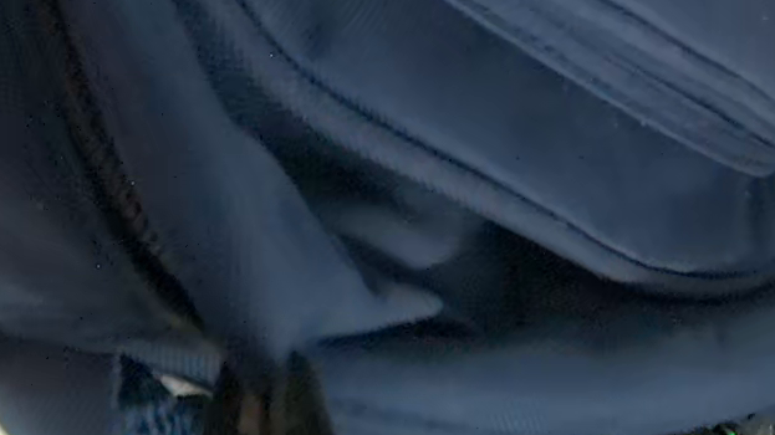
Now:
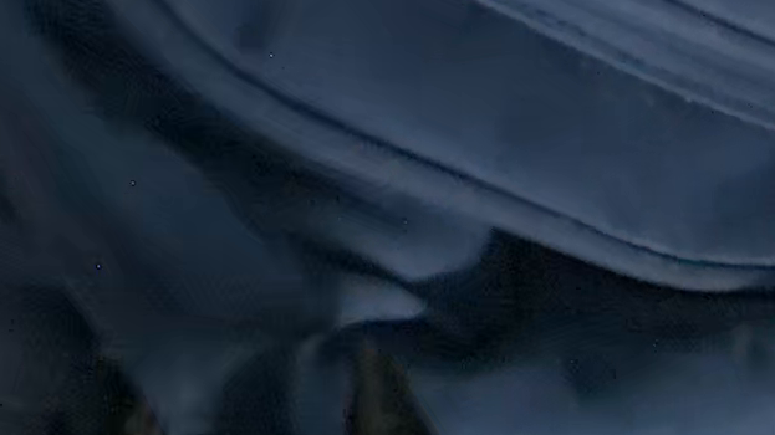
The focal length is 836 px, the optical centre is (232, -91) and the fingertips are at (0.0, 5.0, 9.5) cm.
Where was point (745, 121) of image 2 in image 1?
[687, 146]
